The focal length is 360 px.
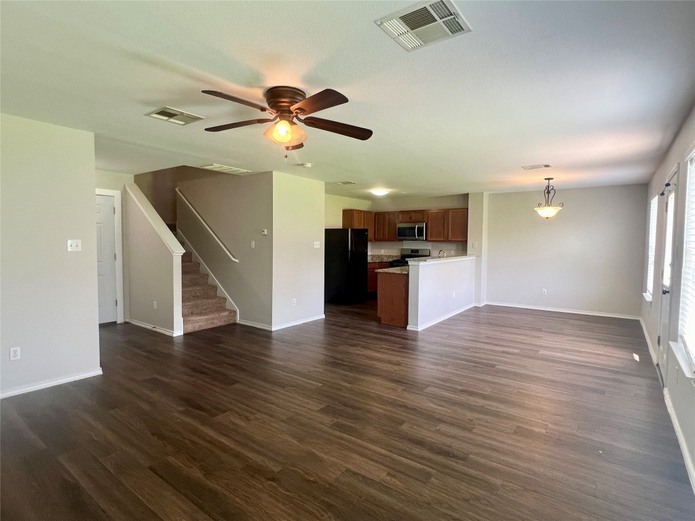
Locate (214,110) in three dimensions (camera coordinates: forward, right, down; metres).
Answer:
(2.84, -1.05, -1.18)

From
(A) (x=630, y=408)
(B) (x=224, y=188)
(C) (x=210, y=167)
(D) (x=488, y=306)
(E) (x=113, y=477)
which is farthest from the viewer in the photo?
(D) (x=488, y=306)

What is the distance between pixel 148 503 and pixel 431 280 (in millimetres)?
4790

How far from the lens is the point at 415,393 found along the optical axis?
3344 millimetres

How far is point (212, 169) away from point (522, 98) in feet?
14.0

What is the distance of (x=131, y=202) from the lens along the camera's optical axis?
5.76 meters

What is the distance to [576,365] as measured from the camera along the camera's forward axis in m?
4.09

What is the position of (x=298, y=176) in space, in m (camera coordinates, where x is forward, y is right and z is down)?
(5.88, -0.79, -1.37)

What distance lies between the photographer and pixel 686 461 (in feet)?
7.53

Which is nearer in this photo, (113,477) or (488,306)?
(113,477)

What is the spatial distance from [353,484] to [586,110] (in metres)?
3.09

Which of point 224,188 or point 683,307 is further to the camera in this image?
point 224,188

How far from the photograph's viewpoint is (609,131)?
3234 mm

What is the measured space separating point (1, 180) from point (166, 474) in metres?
2.83

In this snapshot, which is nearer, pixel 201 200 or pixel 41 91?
pixel 41 91

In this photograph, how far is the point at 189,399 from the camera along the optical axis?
126 inches

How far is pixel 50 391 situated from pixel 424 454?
10.9 feet

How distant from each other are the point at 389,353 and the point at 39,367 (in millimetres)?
3586

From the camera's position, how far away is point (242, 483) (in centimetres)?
210

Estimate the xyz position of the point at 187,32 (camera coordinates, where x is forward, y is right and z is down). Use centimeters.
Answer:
(178, -79, -112)

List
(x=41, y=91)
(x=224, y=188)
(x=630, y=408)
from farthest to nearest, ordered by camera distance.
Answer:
(x=224, y=188) > (x=630, y=408) > (x=41, y=91)

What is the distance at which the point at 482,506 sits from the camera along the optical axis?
1920 mm

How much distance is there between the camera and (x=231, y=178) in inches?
238
